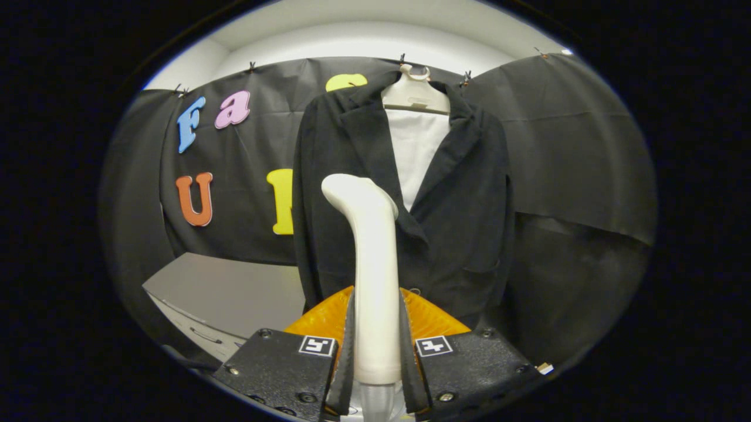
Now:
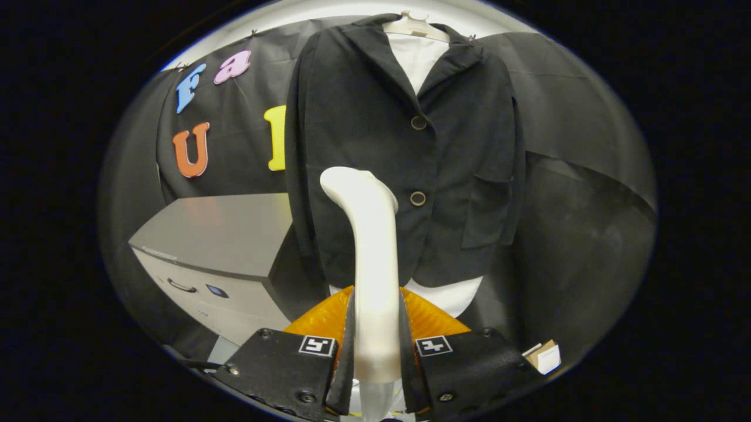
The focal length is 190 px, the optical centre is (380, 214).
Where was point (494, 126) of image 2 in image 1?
[486, 218]
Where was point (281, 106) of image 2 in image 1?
[284, 170]
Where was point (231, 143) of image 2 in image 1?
[235, 201]
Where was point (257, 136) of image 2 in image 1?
[261, 198]
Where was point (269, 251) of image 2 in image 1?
hidden
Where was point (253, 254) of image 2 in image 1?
hidden
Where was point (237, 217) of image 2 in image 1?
[254, 291]
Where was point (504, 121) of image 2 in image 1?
[495, 209]
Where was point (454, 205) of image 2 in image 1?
[444, 293]
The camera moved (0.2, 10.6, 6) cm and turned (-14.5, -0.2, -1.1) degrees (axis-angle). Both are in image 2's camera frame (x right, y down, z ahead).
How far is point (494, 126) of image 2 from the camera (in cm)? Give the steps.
Same point in image 1: (486, 218)
Lens distortion: too large to triangulate
Depth ≈ 24.2 cm
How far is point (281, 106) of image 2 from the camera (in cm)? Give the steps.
Same point in image 1: (284, 170)
Lens distortion: too large to triangulate
Depth ≈ 53.6 cm
